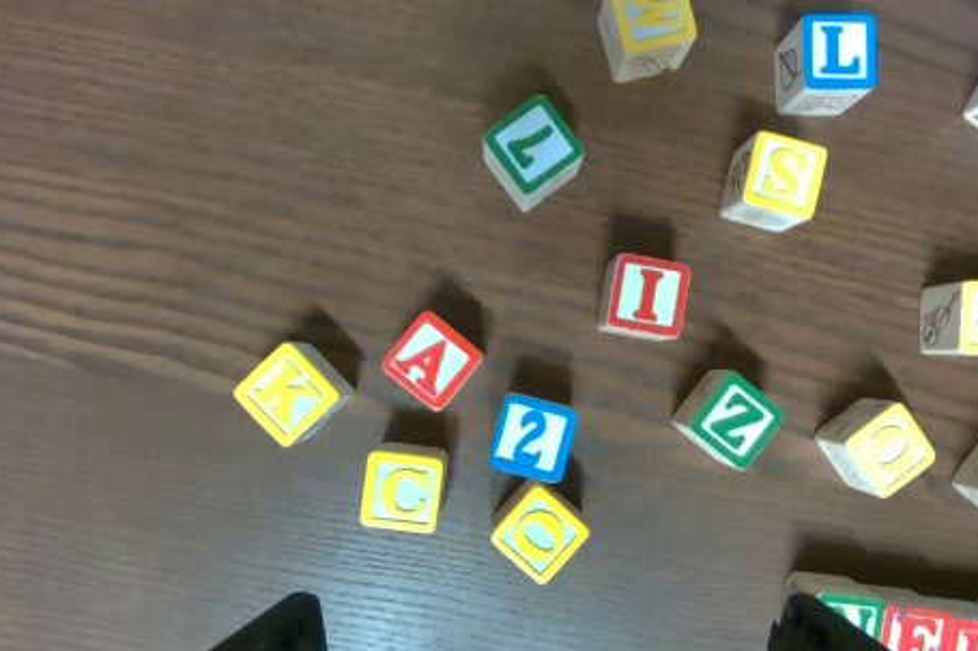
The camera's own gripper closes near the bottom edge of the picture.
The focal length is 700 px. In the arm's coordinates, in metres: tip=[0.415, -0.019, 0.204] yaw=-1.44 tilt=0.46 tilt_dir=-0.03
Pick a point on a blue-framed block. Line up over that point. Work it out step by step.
Blue-framed block: at (523, 465)
Spot straight below the gripper: (504, 471)
Gap right in the picture ~ 0.007 m
Gap up in the picture ~ 0.002 m
Picture right, in the arm's axes = (cos(yaw), sin(yaw)) = (cos(-1.44), sin(-1.44)) = (0.130, -0.991)
Picture up, in the arm's axes = (-sin(yaw), cos(yaw)) = (0.991, 0.130)
Move = gap right * picture right + gap up * picture up = 0.007 * (0.130, -0.991) + 0.002 * (0.991, 0.130) = (0.003, -0.007) m
Target = tip + move = (0.415, -0.019) + (0.003, -0.007) = (0.418, -0.026) m
Length of the move = sqrt(0.003**2 + (-0.007)**2) = 0.008 m
Lined up before moving (within 0.02 m)? 0.008 < 0.02, so yes
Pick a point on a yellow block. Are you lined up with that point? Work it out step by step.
Yellow block: at (542, 533)
Spot straight below the gripper: (504, 471)
Gap right in the picture ~ 0.015 m
Gap up in the picture ~ -0.025 m
Picture right, in the arm's axes = (cos(yaw), sin(yaw)) = (cos(-1.44), sin(-1.44)) = (0.130, -0.991)
Picture up, in the arm's axes = (-sin(yaw), cos(yaw)) = (0.991, 0.130)
Move = gap right * picture right + gap up * picture up = 0.015 * (0.130, -0.991) + (-0.025) * (0.991, 0.130) = (-0.023, -0.018) m
Target = tip + move = (0.415, -0.019) + (-0.023, -0.018) = (0.392, -0.037) m
Length of the move = sqrt((-0.023)**2 + (-0.018)**2) = 0.029 m
Lined up (within 0.02 m)? 0.029 >= 0.02, so no
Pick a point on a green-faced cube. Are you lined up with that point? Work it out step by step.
Green-faced cube: at (531, 149)
Spot straight below the gripper: (504, 471)
Gap right in the picture ~ 0.009 m
Gap up in the picture ~ 0.126 m
Picture right, in the arm's axes = (cos(yaw), sin(yaw)) = (cos(-1.44), sin(-1.44)) = (0.130, -0.991)
Picture up, in the arm's axes = (-sin(yaw), cos(yaw)) = (0.991, 0.130)
Move = gap right * picture right + gap up * picture up = 0.009 * (0.130, -0.991) + 0.126 * (0.991, 0.130) = (0.126, 0.007) m
Target = tip + move = (0.415, -0.019) + (0.126, 0.007) = (0.541, -0.012) m
Length of the move = sqrt(0.126**2 + 0.007**2) = 0.126 m
Lined up (within 0.02 m)? 0.126 >= 0.02, so no
